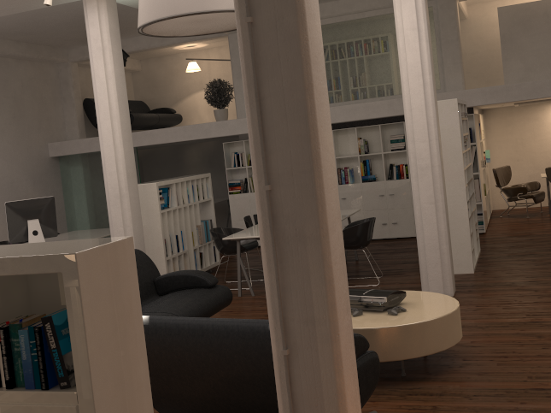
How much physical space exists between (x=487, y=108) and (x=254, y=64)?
15.6 metres

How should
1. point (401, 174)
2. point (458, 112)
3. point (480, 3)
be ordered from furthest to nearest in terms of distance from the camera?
point (480, 3), point (401, 174), point (458, 112)

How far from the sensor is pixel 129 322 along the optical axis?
12.4ft

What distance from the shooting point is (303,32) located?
4189 mm

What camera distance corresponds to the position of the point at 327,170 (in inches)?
172

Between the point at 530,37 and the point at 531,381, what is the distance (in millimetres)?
11149

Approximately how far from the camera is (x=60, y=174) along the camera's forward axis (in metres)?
18.9

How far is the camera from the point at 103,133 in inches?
460

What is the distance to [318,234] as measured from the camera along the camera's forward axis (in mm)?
4268

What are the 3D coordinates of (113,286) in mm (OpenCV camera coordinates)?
(-792, 388, 3666)

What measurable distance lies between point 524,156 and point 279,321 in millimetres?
16717

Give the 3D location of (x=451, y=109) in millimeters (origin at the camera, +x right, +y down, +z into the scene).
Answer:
(2689, -1495, 11760)

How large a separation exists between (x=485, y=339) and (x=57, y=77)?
1413cm

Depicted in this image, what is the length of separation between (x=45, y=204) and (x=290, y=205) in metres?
10.3

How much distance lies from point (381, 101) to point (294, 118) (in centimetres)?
1193

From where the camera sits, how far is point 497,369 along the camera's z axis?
23.7 ft

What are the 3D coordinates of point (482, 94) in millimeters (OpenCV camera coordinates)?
(4087, -2223, 15244)

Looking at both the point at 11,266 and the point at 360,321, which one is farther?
the point at 360,321

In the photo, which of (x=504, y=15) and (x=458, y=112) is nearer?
(x=458, y=112)

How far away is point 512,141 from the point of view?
64.9ft

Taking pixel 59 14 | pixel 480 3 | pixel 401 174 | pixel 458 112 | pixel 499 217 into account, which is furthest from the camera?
pixel 480 3

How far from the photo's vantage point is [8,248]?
12.8 feet

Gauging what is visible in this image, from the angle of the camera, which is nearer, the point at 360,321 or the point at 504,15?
the point at 360,321
